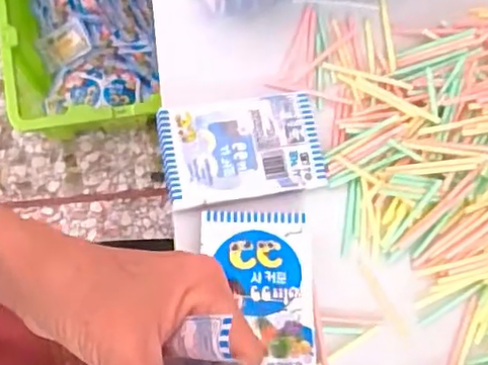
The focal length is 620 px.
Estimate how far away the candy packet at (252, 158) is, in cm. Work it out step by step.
Edges: (161, 160), (318, 134)
Physical size ≈ 10.8 cm
Size in the image = √((318 − 161)² + (160 − 134)²) = 159 px
Distance = focal length × physical size / size in the image = 620 × 10.8 / 159 = 42.1 cm
